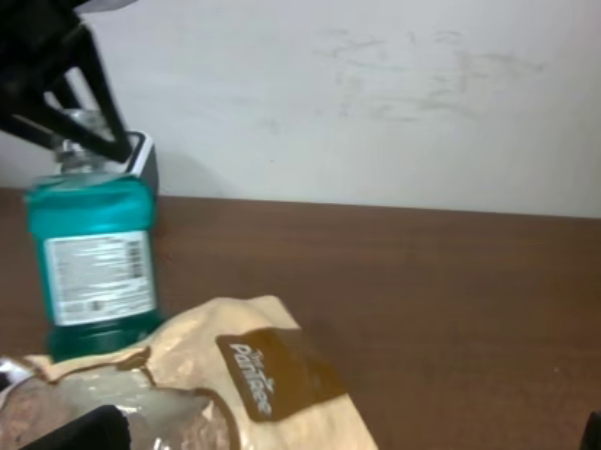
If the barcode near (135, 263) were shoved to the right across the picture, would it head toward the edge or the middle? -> the middle
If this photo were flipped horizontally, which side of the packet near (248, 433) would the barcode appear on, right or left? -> right
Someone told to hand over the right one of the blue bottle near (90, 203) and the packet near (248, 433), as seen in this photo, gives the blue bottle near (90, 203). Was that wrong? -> yes
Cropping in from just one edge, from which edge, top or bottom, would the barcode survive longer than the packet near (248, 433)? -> bottom
